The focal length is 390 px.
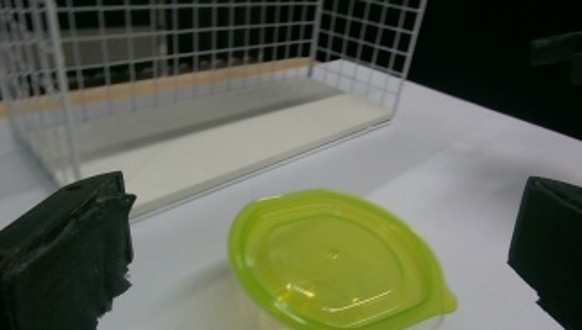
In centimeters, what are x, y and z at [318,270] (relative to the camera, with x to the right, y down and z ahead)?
(1.3, 5.1, 18.7)

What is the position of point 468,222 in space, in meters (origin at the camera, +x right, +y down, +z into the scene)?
(0.158, 0.051, 0.345)

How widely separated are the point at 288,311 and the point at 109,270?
3.66 inches

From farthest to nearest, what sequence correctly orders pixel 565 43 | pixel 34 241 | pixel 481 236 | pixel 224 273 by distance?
pixel 565 43 > pixel 481 236 > pixel 224 273 > pixel 34 241

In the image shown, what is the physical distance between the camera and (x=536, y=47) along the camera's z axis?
37.3 centimetres

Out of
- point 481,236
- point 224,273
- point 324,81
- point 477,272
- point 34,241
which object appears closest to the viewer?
point 34,241

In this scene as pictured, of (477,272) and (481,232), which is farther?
(481,232)

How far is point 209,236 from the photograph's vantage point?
282mm

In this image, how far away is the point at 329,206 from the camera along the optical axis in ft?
0.743

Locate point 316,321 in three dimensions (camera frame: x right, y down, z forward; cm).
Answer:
(1.0, 6.4, 15.6)

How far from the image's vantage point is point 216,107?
0.452m

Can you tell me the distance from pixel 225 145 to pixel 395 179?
0.173 metres

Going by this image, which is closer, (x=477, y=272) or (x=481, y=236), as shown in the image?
(x=477, y=272)

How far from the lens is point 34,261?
6.0 cm

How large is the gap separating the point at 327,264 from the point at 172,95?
0.348 m

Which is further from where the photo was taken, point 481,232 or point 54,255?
point 481,232

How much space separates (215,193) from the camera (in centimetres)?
33.0

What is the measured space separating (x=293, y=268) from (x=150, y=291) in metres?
0.102

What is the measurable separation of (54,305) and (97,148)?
0.306 m

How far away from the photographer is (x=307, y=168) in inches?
15.24

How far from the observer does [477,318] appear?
9.82 inches

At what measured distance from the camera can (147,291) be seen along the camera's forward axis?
231 millimetres

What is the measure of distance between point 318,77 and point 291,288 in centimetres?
50.1
